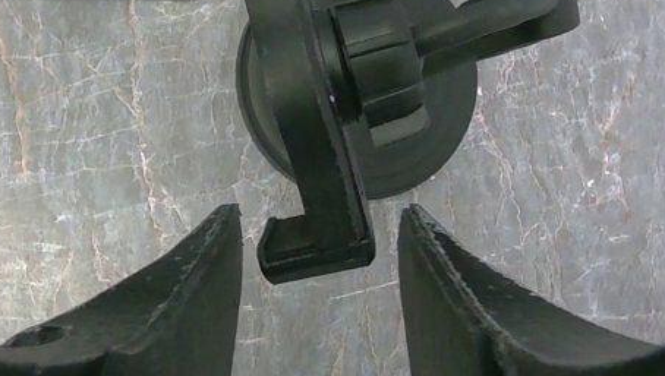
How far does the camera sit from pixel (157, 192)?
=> Somewhere near 27.4 cm.
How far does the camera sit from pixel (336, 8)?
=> Somewhere near 11.6 cm.
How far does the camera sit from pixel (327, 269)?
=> Somewhere near 12.5 cm.
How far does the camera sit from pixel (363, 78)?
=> Somewhere near 11.4 cm.
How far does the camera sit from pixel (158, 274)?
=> Somewhere near 10.0 cm.
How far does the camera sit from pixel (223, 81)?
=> Somewhere near 27.9 cm.
